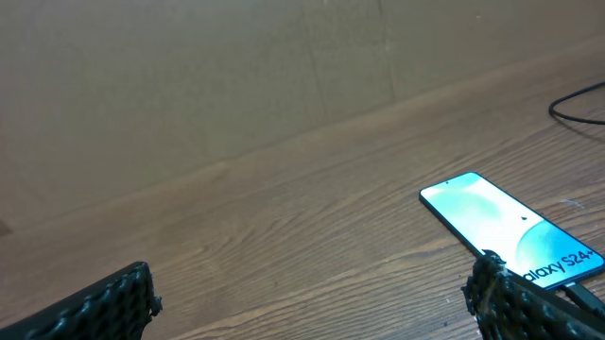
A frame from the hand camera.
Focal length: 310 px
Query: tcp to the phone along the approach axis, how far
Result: 0.172 metres
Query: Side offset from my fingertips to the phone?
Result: right by 0.184 metres
